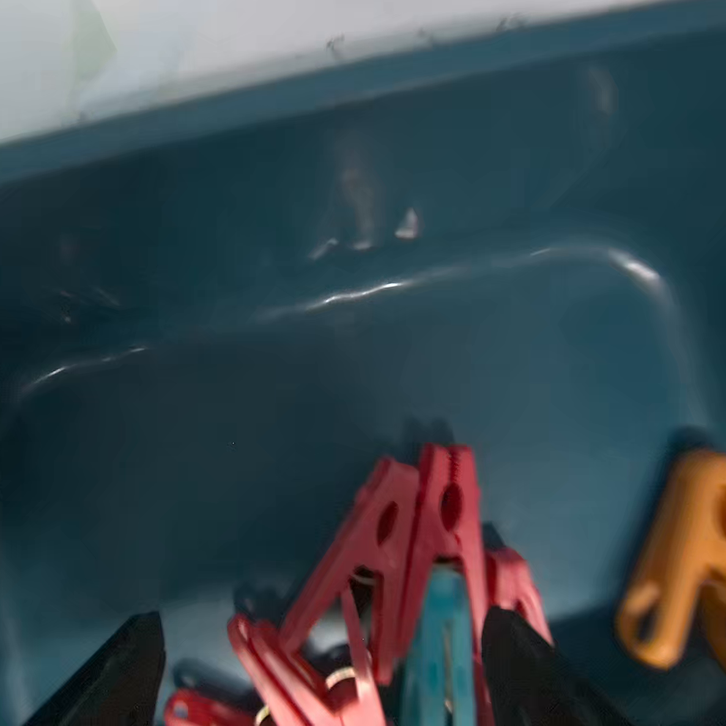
Prompt: If a robot sorting these two by position mixed up its rule and ordered them right-to-left instead of left-to-right, which comes first, the red clip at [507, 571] or the red clothespin at [304, 701]?
Response: the red clip

Prompt: To centre the red clip in the shot, which way should the camera pan, left or right?
Response: right

Prompt: Hit the orange clothespin at [703, 556] from its left side, as seen in the image: would it move toward the picture's middle?
Response: no

Prompt: Approaching the red clothespin at [304, 701] to sweep it apart from the orange clothespin at [703, 556]: come at it from the left or right, in camera terms?
Response: right

